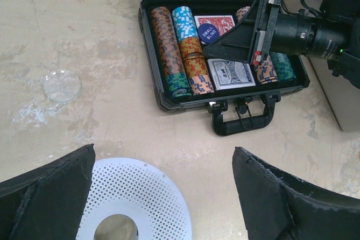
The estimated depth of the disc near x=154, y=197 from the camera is 31 centimeters.
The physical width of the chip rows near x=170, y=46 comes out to 3 centimeters.
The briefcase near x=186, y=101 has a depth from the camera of 39 centimeters.
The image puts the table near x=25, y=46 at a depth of 39 centimeters.
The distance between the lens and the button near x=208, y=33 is 46 centimeters.
